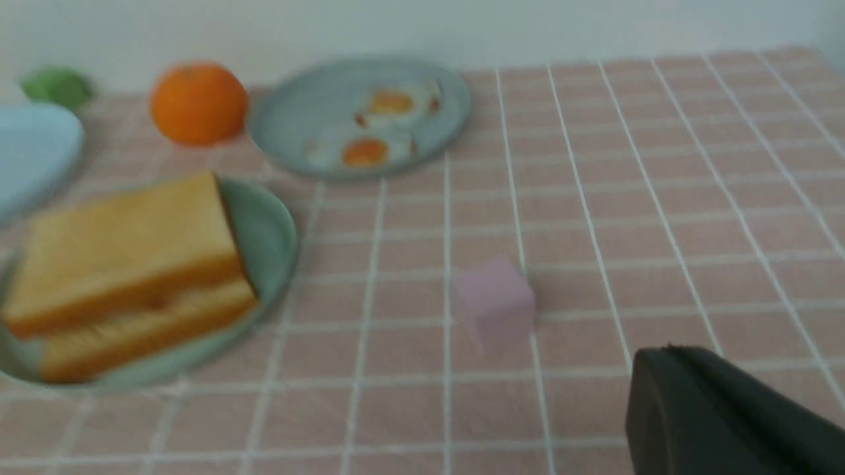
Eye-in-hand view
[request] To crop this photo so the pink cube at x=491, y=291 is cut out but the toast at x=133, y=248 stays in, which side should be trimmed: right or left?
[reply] right
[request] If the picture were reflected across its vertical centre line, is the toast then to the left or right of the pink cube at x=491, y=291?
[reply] right
